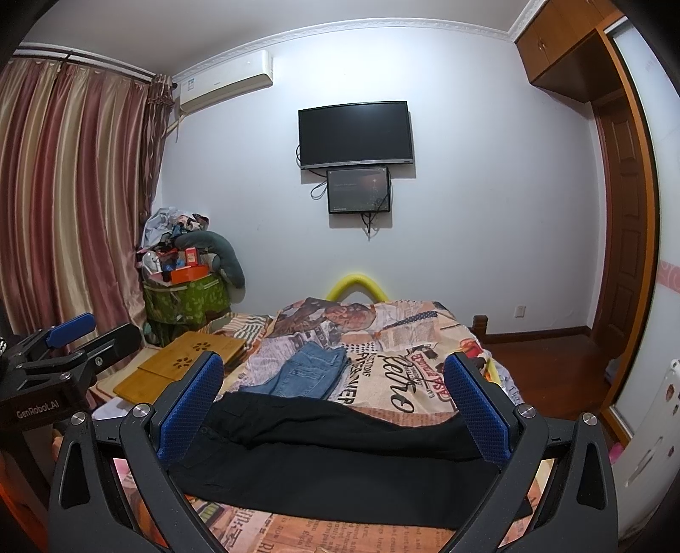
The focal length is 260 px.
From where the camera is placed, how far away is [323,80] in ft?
4.833

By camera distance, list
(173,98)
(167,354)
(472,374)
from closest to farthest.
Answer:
(472,374) → (167,354) → (173,98)

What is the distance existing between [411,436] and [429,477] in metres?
0.089

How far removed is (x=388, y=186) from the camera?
154.0 cm

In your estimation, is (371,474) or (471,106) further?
(471,106)

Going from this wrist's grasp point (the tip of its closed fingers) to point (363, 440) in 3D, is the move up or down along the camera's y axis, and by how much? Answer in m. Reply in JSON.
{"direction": "down", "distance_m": 0.246}

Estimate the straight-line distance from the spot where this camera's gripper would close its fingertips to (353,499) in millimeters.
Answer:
304

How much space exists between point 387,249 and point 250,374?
125.0cm

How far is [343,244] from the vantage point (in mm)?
1763

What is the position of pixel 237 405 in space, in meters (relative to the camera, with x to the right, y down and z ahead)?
(-0.227, 0.296, 0.553)

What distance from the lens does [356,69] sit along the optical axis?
1.408 metres

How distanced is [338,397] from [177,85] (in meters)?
2.758

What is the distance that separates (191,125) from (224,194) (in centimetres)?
78.0

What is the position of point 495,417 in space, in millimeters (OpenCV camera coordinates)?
(58, 48, 71)

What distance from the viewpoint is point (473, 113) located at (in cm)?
133.7

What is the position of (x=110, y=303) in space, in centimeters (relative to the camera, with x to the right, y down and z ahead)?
(-150.4, 14.7, 130.4)

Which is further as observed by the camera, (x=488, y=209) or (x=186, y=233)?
(x=186, y=233)

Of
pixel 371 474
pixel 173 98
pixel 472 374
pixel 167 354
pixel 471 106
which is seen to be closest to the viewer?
pixel 472 374

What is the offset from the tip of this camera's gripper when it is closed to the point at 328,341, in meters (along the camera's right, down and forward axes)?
(-0.015, 0.176, 0.794)

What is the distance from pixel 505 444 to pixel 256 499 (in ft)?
1.195

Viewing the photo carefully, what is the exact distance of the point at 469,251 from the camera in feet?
5.248

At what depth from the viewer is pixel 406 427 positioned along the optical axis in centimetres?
49.4

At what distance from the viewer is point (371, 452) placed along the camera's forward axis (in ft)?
1.259

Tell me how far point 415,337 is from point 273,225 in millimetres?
1342

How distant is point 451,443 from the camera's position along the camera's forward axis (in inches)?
14.47

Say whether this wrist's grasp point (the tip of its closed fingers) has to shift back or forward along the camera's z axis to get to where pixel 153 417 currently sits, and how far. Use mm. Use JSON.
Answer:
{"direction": "back", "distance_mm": 63}

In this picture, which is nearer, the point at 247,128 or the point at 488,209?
the point at 488,209
